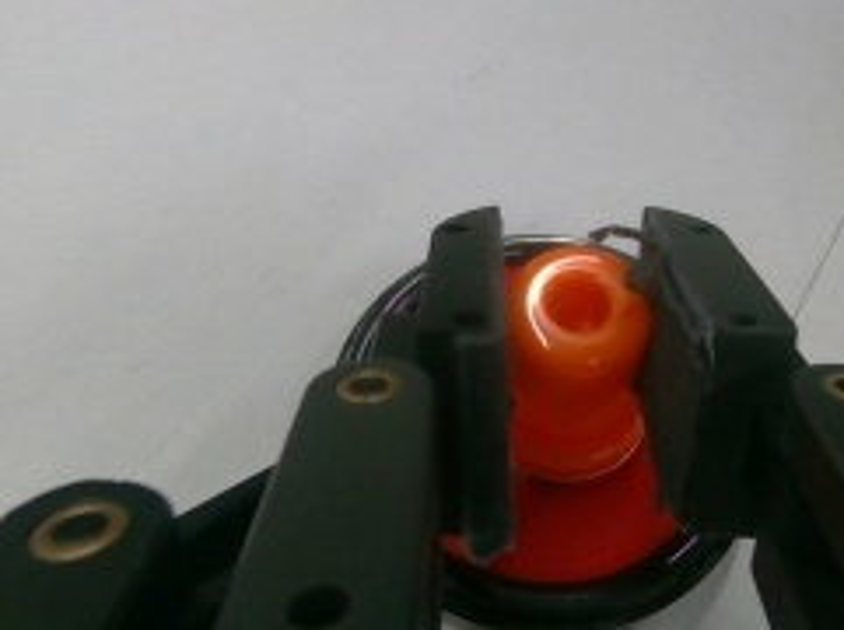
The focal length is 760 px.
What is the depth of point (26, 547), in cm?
5.5
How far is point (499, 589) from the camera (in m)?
0.11
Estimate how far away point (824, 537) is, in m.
0.07
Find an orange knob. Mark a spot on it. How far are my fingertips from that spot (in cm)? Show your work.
Where the fingertips would meet: pixel (552, 317), depth: about 10.8 cm
Orange knob: pixel (576, 316), depth: about 10.3 cm
Ahead = object depth - fingertip depth = 10.3 - 10.8 = -0.5 cm
Right of the fingertips: about 0.3 cm
Down from the fingertips: about 0.0 cm
Distance = sqrt(ahead^2 + right^2 + down^2) = sqrt((-0.5)^2 + 0.3^2 + 0.0^2) = 0.6 cm
